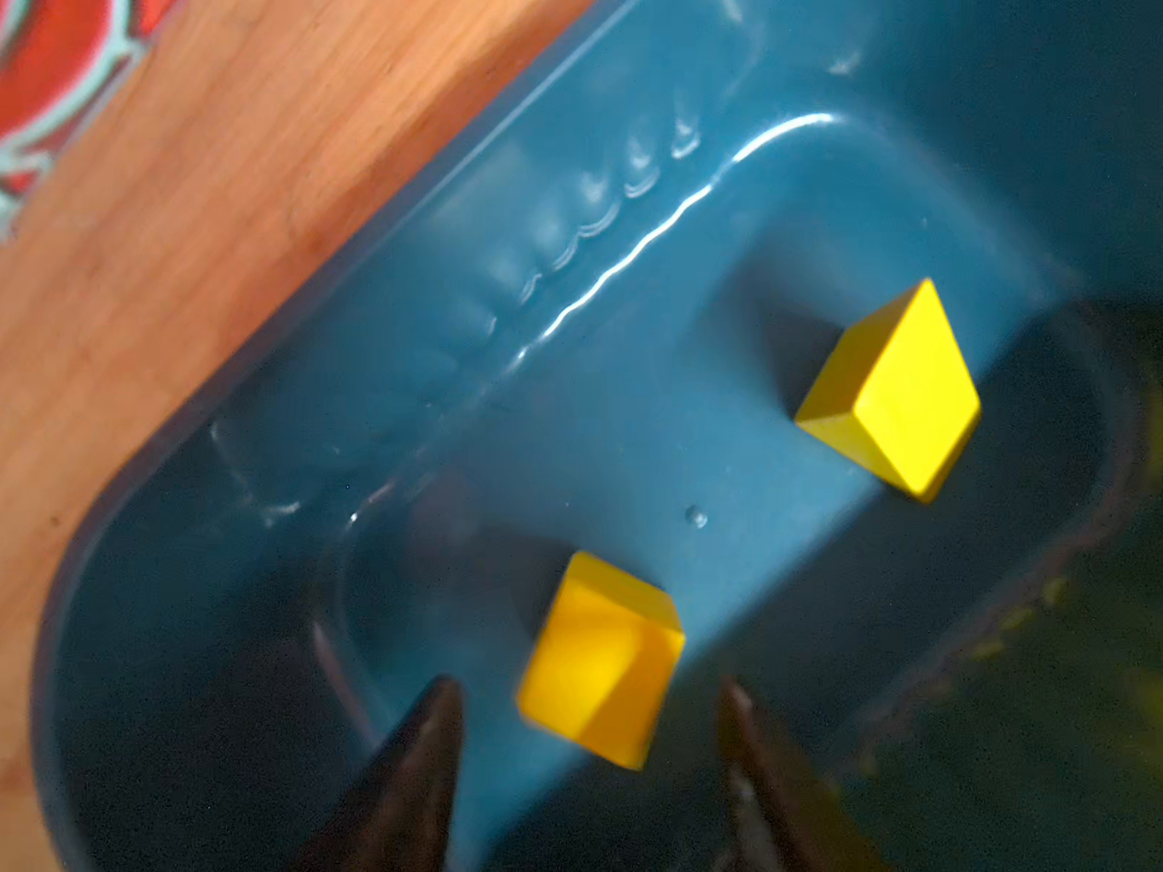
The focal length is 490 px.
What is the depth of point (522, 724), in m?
0.137
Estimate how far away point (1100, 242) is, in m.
0.120
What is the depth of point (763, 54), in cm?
11.6
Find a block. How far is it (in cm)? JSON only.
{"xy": [600, 670], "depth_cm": 10.9}
